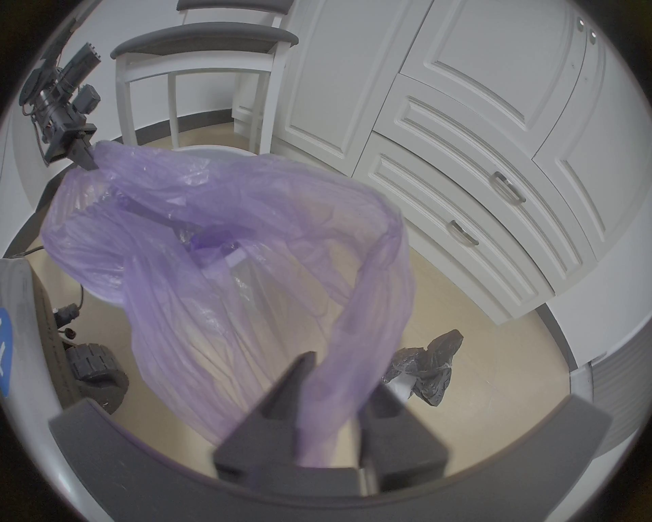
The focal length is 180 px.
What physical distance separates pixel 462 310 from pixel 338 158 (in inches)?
26.27

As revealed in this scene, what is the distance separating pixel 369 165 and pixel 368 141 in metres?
0.07

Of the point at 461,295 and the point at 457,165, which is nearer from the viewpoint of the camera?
the point at 457,165

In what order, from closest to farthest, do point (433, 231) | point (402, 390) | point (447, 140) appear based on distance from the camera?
point (402, 390), point (447, 140), point (433, 231)

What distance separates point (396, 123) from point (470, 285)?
0.57 metres

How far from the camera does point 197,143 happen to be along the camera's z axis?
0.64m

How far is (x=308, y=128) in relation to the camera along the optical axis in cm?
54.7

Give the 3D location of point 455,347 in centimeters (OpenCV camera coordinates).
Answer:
(18.8, 12.4, 20.5)

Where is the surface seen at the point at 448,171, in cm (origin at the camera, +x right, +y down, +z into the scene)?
(32.4, -24.0, 37.5)

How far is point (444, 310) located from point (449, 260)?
17.2 cm

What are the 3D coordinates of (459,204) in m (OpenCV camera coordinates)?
(0.372, -0.161, 0.404)

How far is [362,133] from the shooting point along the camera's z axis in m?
0.46

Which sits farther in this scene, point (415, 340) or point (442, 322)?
point (442, 322)

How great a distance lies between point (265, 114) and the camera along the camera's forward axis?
0.31m

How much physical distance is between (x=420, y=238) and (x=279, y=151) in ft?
2.25

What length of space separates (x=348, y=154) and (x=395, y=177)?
17.6cm

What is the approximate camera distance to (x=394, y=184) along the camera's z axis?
49.8cm

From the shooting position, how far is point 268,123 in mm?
329

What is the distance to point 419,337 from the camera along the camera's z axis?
383 mm

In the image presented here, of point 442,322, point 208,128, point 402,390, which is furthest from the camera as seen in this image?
point 208,128

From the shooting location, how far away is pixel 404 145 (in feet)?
1.34

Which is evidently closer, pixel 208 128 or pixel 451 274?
pixel 451 274

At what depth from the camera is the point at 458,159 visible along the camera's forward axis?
342 millimetres
